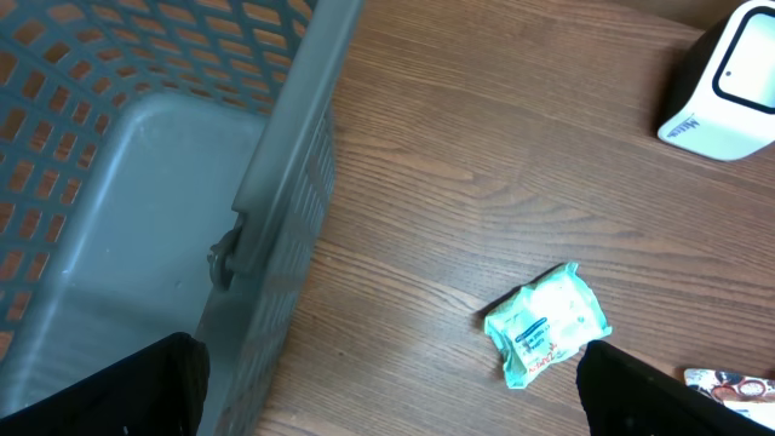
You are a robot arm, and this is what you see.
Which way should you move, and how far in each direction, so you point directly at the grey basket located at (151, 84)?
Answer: left: 234 millimetres, then up: 23 millimetres
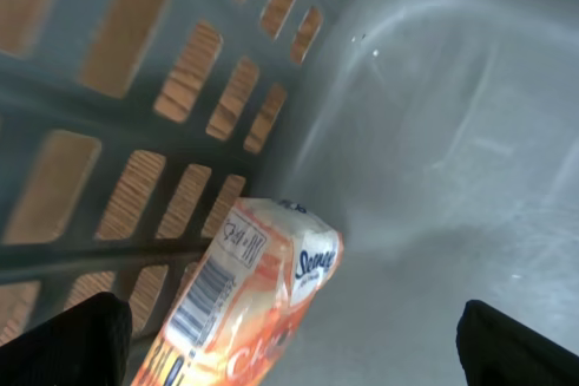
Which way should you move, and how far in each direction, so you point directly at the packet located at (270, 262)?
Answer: left: 5 millimetres, then up: 3 millimetres
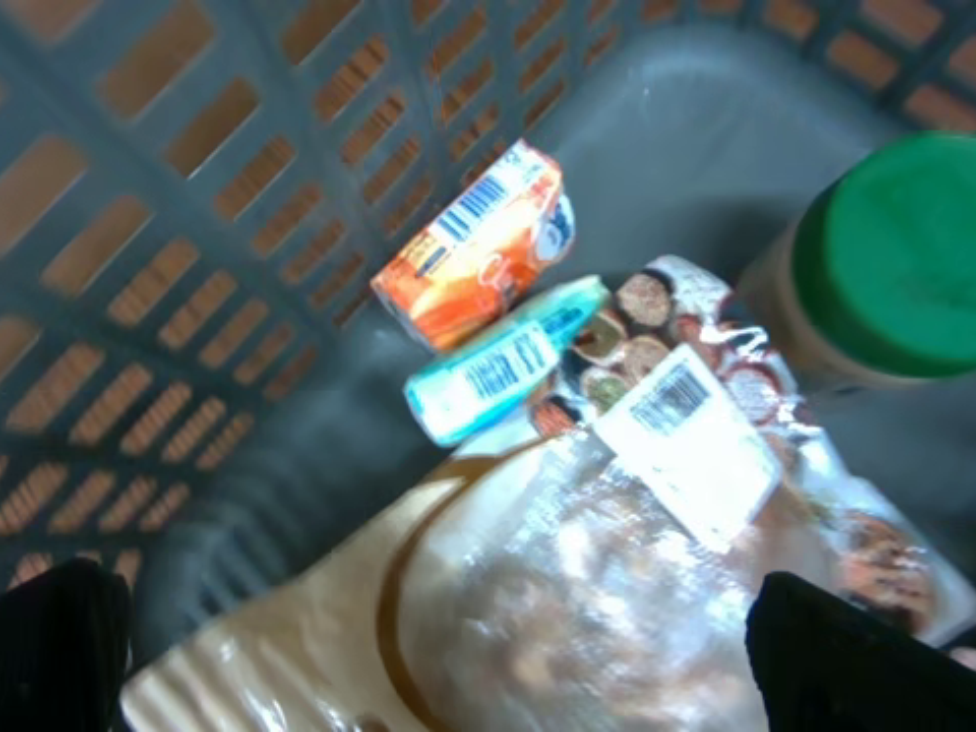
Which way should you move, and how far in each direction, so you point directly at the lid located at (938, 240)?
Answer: right: 138 millimetres, then up: 25 millimetres
